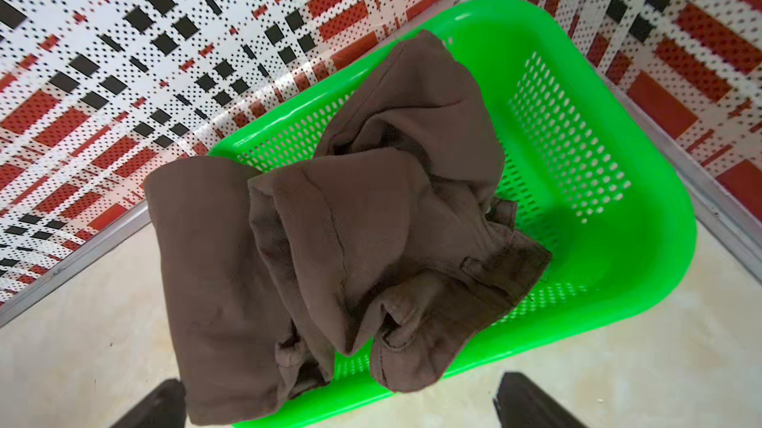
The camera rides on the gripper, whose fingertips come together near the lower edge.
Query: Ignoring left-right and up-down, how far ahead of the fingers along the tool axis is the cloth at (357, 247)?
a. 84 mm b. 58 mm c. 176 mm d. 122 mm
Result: d
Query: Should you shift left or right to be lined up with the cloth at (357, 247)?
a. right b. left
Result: a
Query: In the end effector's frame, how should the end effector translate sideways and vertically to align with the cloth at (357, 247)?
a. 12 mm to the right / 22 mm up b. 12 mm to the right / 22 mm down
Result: b
